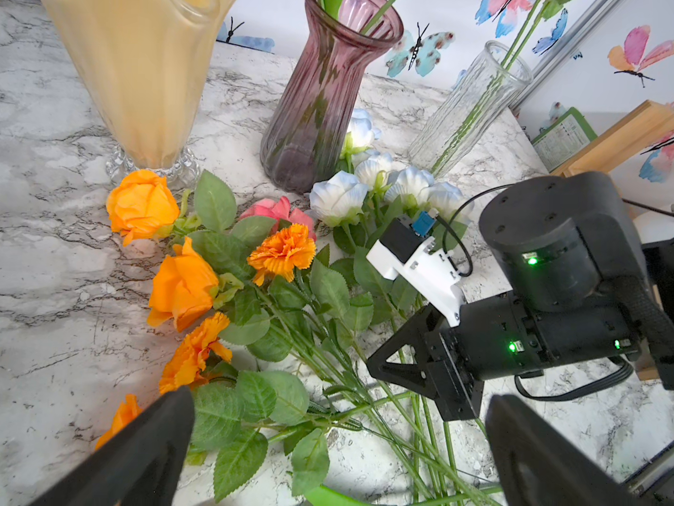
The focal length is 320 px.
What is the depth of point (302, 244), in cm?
29.6
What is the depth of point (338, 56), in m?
0.288
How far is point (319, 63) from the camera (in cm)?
30.6
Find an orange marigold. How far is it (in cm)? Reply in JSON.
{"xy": [285, 252], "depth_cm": 29.2}
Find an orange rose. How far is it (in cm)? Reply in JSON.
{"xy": [143, 208], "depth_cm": 29.1}
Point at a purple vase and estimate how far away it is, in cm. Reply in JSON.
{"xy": [307, 130], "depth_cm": 35.4}
